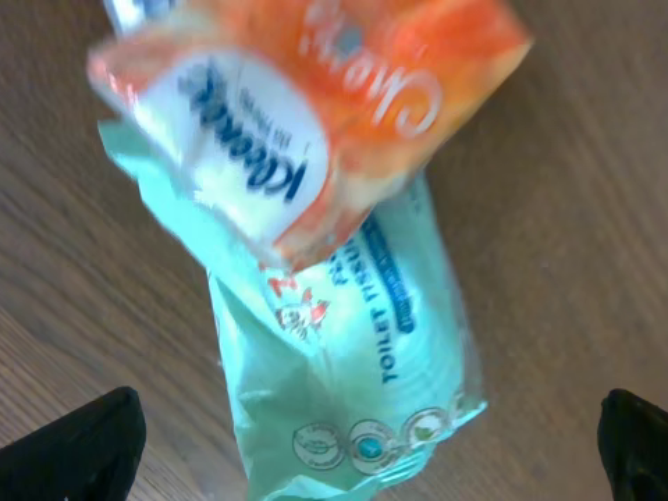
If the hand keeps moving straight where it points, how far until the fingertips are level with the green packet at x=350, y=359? That'd be 0.026m.
